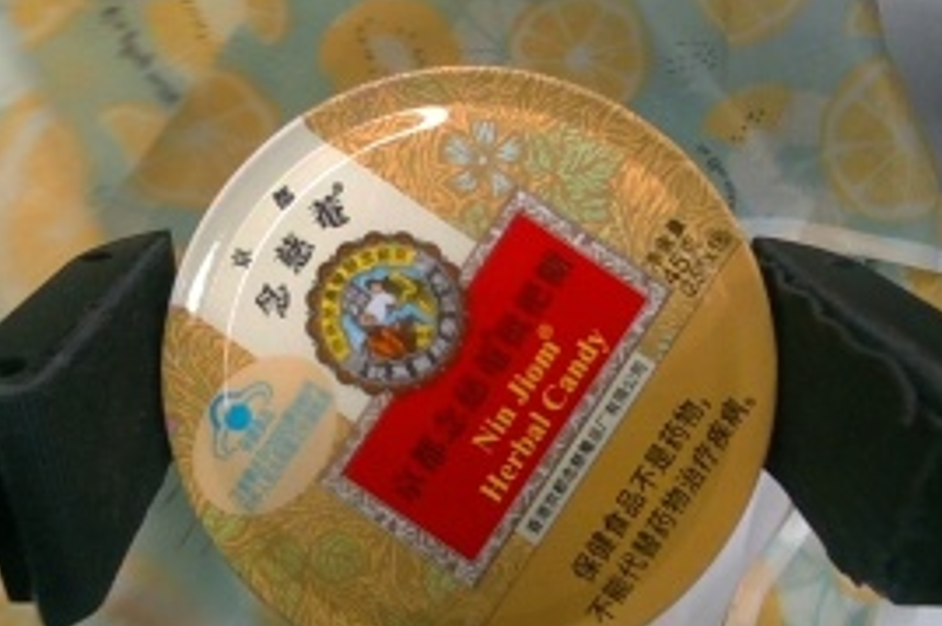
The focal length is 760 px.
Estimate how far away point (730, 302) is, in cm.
8.1
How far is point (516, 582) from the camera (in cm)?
8.2
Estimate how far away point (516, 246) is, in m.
0.08
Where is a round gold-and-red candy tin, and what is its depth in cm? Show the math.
Pixel: (471, 372)
Edge pixels: (166, 374), (772, 374)
Apparent span = 772 - 166 = 606 px
Actual span ~ 6.6 cm
Depth = focal length * actual span / apparent span = 760 * 6.6 / 606 = 8.3 cm
